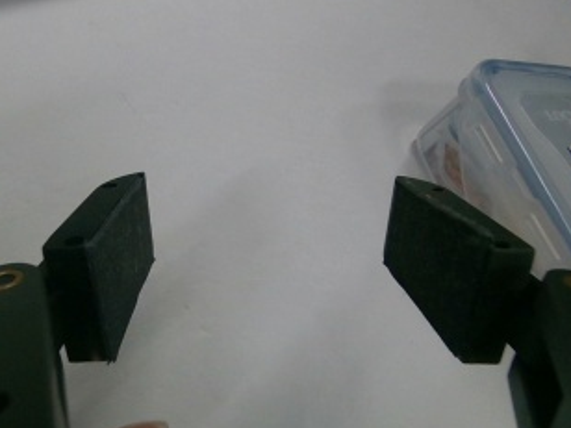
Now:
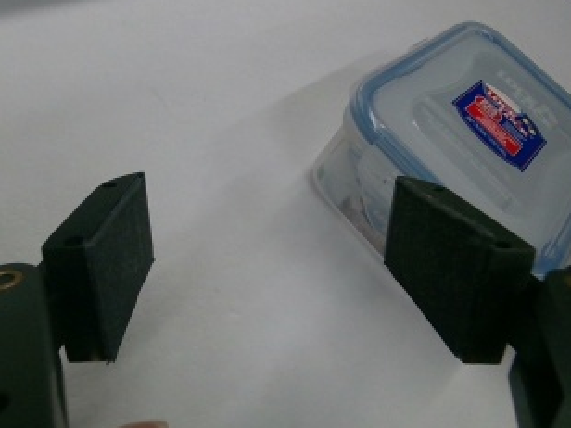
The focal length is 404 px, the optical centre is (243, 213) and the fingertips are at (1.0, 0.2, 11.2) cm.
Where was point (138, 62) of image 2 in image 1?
[106, 63]
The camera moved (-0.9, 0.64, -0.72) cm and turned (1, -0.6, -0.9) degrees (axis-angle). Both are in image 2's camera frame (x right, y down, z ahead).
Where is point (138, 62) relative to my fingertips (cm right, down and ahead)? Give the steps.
In image 1: (106, 63)
Lens distortion: small
Corrected for the turn = (106, 63) rotated by (-1, 0.6, 0.9) degrees = (114, 69)
Disparity in x = 114 − 138 = -24 px
Pixels from centre = 114 − 243 = -129 px
Depth = (focal length × move right − pixels from centre × move ahead) ÷ disparity = (404 × (-0.9) − (-129) × (-0.72)) ÷ (-24) = (-363.6 − 92.88) ÷ (-24) = -456.48 ÷ (-24) = 19.0 cm
Right of the camera = (x − centre x) × depth ÷ focal length = (138 − 243) × 19.0 ÷ 404 = -4.9 cm
Down from the camera = (y − centre y) × depth ÷ focal length = (62 − 213) × 19.0 ÷ 404 = -7.1 cm
From the fingertips = (right, down, depth) − fingertips = (-4.9, -7.1, 19.0) − (1.0, 0.2, 11.2) = (-5.9, -7.3, 7.8) cm
Between the fingers? no
